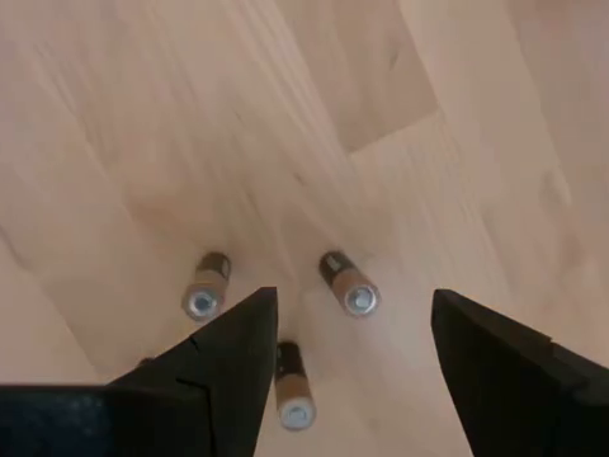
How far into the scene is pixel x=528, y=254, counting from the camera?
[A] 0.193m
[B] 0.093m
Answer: A
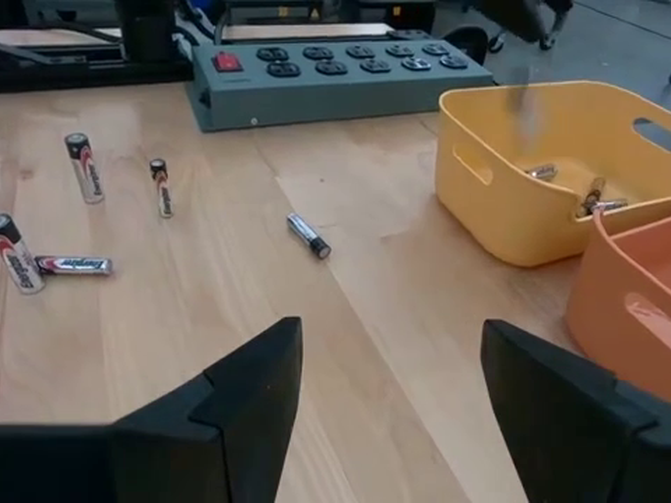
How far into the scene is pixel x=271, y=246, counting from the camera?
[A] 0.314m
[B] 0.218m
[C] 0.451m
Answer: A
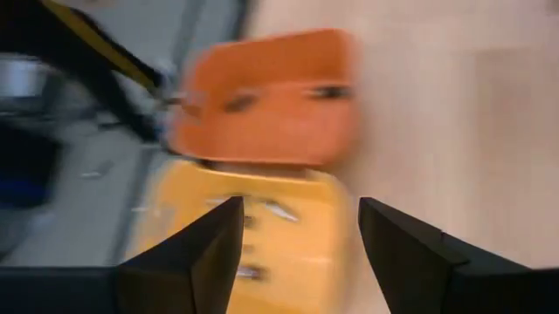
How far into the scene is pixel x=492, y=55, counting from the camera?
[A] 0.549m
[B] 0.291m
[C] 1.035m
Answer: B
